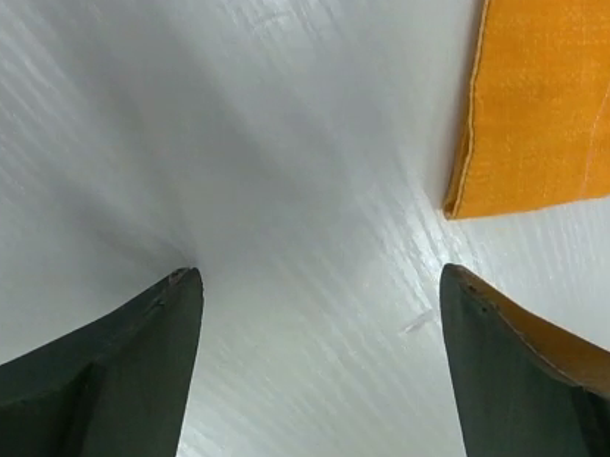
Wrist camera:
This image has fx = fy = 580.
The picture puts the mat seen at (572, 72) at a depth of 15.5 cm.
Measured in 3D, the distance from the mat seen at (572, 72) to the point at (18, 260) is 14.8 cm.
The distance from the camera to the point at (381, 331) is 18.1 cm.
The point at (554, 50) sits 15.0 cm from the camera.
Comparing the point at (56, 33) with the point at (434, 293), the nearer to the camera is the point at (56, 33).
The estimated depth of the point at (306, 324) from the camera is 16.7 cm.
